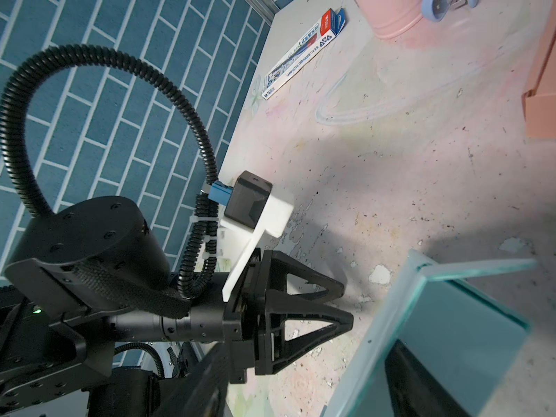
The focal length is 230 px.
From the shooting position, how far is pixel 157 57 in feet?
1.83

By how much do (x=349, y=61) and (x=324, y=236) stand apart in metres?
0.25

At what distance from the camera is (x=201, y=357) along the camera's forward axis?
1.395 feet

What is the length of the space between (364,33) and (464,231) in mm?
300

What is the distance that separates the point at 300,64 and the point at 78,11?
411mm

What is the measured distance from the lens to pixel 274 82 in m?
0.48

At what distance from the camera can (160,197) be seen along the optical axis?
2.000 ft

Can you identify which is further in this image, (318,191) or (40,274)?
(318,191)

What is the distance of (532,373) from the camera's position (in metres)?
0.12

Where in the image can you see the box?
[469, 325]

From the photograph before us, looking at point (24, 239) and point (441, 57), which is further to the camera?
point (441, 57)

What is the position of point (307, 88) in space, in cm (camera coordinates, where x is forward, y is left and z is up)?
(41.0, -5.3, 19.3)

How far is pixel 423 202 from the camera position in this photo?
0.20 m

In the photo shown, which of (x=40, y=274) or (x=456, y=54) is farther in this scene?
(x=456, y=54)

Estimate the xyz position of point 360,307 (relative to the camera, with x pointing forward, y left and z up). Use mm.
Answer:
(221, -82, -91)

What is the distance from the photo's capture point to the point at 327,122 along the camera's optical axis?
1.116ft

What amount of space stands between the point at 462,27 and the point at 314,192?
222 mm

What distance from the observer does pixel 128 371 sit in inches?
13.65
